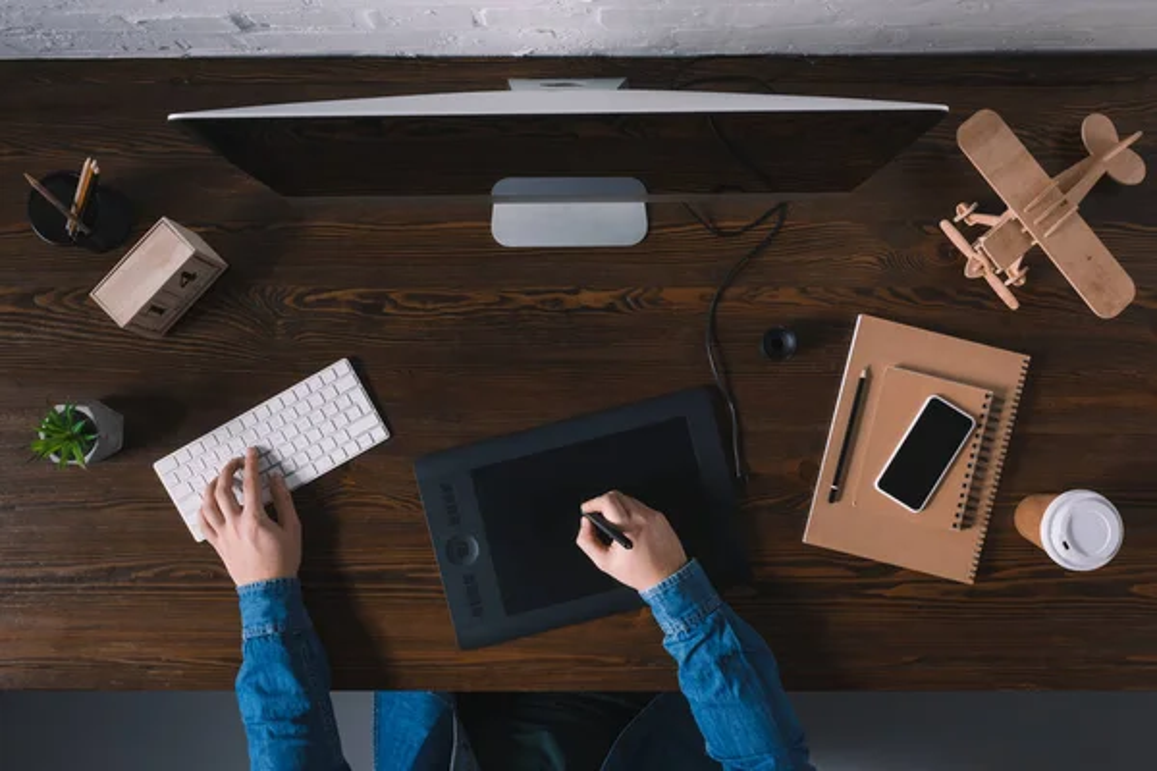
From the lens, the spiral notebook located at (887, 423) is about 43.8 inches away.
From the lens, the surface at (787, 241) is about 45.1 inches away.
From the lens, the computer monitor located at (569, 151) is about 37.1 inches away.
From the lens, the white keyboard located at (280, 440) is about 44.0 inches away.
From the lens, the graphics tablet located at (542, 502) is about 44.0 inches away.
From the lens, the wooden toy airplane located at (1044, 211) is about 41.4 inches away.
